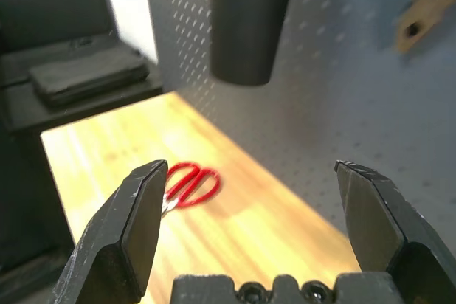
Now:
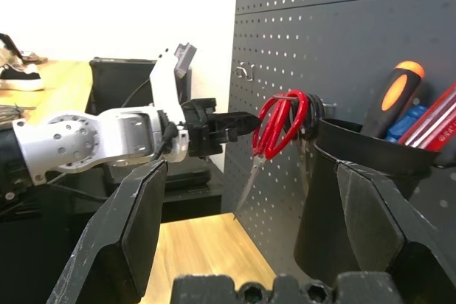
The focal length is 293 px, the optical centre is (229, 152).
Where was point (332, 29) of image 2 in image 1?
out of view
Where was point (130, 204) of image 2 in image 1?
on the gripper
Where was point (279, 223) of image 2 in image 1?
[213, 82]
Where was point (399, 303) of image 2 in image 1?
on the gripper
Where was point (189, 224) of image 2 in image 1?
[134, 108]
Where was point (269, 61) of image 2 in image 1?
out of view
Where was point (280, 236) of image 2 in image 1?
[216, 94]
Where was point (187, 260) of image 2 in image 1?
[138, 134]
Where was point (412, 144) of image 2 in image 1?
out of view
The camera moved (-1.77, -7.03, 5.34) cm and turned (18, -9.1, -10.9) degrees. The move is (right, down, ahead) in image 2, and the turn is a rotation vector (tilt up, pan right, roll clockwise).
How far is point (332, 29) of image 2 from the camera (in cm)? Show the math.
Match in image 1: out of view, so can't triangulate
Estimated depth ≈ 33.7 cm
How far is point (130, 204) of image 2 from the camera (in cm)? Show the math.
Match in image 1: it moves with the camera, so can't triangulate
Estimated depth ≈ 8.9 cm
